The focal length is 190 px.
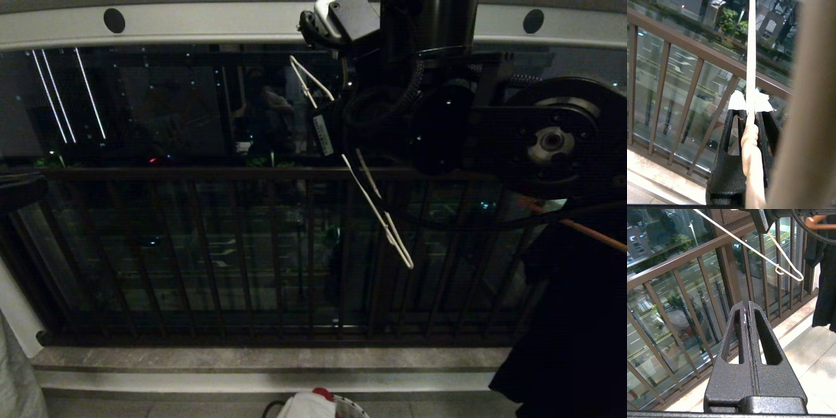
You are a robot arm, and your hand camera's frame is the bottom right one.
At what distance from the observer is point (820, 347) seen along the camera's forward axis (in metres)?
1.520

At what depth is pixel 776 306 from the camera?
1445 millimetres

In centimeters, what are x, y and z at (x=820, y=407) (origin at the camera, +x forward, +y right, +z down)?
(121.0, 57.4, 60.6)

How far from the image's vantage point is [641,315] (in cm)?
85.4

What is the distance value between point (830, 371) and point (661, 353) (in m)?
1.167

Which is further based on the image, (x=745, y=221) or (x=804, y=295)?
(x=804, y=295)

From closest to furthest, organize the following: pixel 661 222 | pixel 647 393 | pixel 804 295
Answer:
pixel 661 222
pixel 647 393
pixel 804 295

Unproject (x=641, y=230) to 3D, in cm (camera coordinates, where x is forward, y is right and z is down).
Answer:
(72.6, -34.7, -31.8)

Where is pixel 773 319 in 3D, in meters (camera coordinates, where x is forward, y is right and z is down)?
(1.501, 0.336, 0.047)

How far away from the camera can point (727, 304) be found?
1152 millimetres

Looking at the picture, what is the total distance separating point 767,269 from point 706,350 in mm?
639

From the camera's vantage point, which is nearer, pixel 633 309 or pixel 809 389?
pixel 633 309

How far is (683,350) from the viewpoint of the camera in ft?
3.571

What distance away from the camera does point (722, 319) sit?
3.845 ft

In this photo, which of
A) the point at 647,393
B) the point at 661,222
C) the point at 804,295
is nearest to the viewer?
the point at 661,222

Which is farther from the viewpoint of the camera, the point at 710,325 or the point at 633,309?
the point at 710,325

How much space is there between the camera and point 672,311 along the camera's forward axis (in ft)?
3.092

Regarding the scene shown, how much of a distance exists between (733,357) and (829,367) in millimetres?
715

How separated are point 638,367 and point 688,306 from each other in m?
0.407

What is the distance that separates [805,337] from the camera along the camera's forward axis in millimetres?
1614

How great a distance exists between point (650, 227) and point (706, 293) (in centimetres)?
40.5

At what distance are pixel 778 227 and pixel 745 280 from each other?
1.111 feet

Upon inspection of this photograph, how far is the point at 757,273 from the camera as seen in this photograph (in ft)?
3.812
